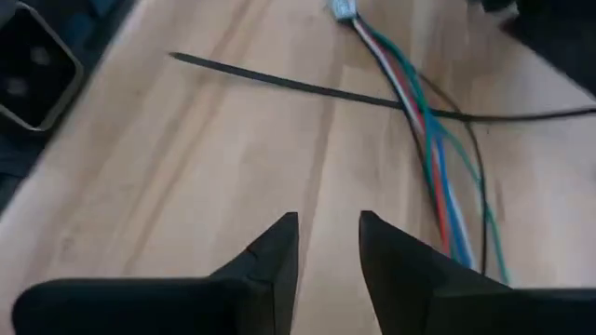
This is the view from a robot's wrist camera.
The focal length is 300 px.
Operator: For this image, is the camera closer to the point at (514, 154) or not, when compared with the point at (277, 186)? True or false?
Robot: false
Operator: Compared with the point at (193, 48), is the point at (243, 194) farther from the camera? True or false?
Robot: false
Operator: Guess how far the point at (196, 106) is from the lens. Round it. Reply in plain English.
Robot: The point at (196, 106) is at a depth of 7 inches.
Operator: What's the distance to the point at (154, 172) from the camera position? Round it. Reply in plain English.
Robot: The estimated depth of the point at (154, 172) from the camera is 6 inches.
